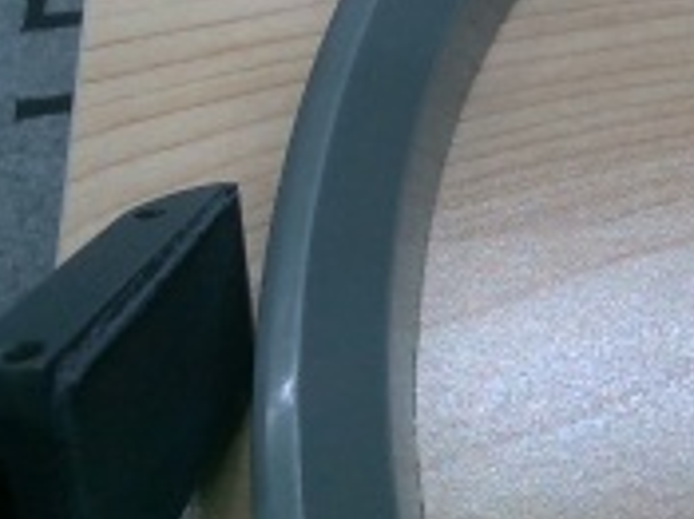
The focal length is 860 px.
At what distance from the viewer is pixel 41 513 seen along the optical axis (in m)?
0.071

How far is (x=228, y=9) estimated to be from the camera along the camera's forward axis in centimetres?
13.2

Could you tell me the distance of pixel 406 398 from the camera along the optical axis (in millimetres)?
88

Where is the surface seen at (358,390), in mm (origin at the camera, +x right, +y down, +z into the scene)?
(1, 12, 81)

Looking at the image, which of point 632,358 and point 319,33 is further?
point 319,33

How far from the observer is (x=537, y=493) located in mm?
96

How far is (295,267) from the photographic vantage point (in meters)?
0.084

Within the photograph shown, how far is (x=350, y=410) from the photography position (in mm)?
80

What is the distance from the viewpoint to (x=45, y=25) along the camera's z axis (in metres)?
0.974

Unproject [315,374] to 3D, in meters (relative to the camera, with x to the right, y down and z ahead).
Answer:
(-0.002, 0.010, 0.081)

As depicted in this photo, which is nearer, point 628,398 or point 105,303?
point 105,303

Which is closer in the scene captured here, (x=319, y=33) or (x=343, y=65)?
(x=343, y=65)

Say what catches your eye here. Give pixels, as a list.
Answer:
- ring [335, 223]

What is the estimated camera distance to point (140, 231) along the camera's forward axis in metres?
0.087

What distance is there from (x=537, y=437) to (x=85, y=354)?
51 millimetres

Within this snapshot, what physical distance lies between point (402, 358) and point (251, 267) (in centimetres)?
2.2

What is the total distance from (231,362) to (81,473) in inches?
0.94

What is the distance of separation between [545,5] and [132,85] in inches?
2.37
